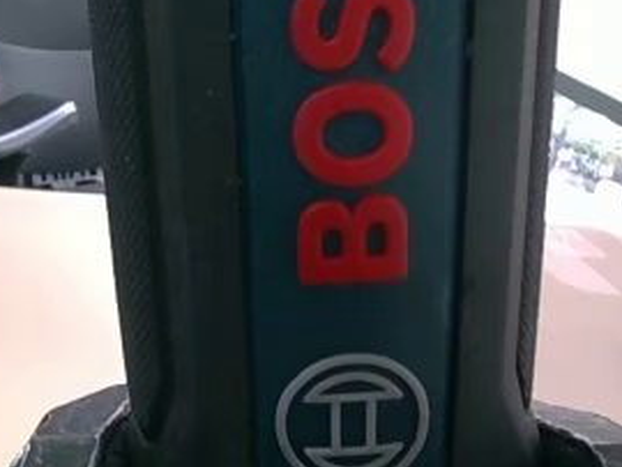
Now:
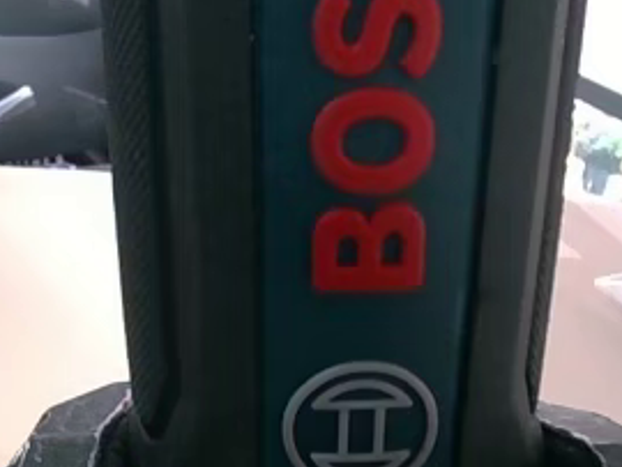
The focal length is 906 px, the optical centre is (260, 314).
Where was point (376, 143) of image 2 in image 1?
moved
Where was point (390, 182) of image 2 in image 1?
moved
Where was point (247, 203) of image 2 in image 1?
moved
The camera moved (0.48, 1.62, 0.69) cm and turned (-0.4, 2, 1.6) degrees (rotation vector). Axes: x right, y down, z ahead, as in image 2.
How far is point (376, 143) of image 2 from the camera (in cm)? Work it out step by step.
In image 1: it moved, so can't triangulate
Depth by eye ≈ 6.0 cm
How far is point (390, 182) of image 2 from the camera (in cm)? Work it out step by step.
In image 1: it moved, so can't triangulate
Depth by eye ≈ 6.1 cm
